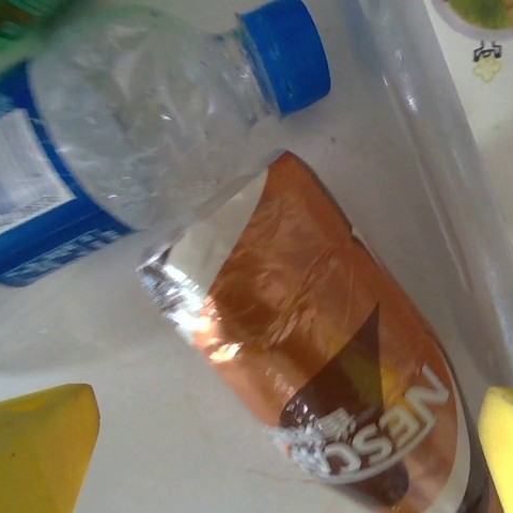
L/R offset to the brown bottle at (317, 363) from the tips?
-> 0.6 centimetres to the right
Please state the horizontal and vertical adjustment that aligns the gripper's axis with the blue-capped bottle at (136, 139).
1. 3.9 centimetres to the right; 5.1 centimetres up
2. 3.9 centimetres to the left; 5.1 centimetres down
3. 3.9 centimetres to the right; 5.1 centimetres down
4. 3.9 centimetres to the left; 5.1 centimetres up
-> 4
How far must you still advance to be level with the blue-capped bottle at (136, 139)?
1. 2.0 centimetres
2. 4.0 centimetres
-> 2
